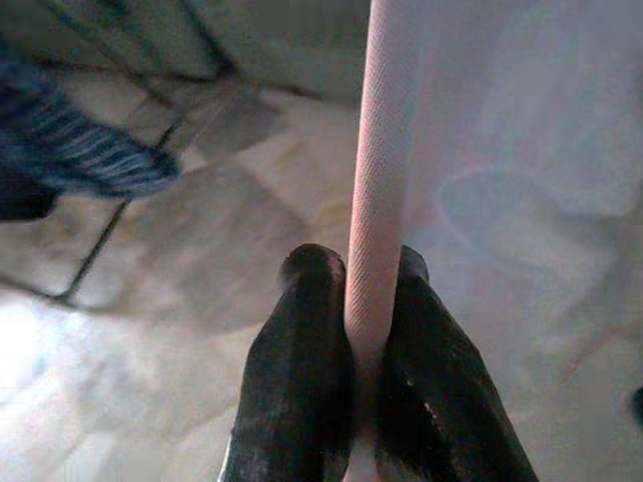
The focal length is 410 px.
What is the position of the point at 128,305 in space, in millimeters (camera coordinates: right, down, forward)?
(-410, 126, 825)

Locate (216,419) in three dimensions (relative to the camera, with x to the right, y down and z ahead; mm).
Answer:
(-186, 294, 675)

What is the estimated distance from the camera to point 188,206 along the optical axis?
88.9 cm

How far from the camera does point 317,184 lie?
2.710 feet

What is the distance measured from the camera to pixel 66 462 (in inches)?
28.19

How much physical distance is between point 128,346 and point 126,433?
157 mm

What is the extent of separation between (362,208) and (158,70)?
1141mm

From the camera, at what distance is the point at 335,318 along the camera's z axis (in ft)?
0.21

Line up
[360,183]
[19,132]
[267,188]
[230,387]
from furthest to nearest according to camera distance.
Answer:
[267,188], [230,387], [19,132], [360,183]

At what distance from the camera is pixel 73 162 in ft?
1.24

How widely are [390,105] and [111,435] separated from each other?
84.6 cm

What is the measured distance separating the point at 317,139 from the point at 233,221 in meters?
0.25

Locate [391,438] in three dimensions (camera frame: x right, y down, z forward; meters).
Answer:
(0.010, 0.030, 0.063)

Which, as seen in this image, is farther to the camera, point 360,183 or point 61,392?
point 61,392

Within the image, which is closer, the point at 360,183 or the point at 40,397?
the point at 360,183

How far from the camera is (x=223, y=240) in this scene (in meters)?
0.83

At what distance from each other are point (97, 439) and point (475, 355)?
0.85 meters

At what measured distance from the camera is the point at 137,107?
107.2 cm

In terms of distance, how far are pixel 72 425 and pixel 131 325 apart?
20.0 cm

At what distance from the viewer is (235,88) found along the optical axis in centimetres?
99.1

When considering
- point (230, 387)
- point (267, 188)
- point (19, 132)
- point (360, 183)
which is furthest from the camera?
point (267, 188)

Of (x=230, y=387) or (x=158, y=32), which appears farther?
(x=158, y=32)

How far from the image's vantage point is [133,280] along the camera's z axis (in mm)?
847
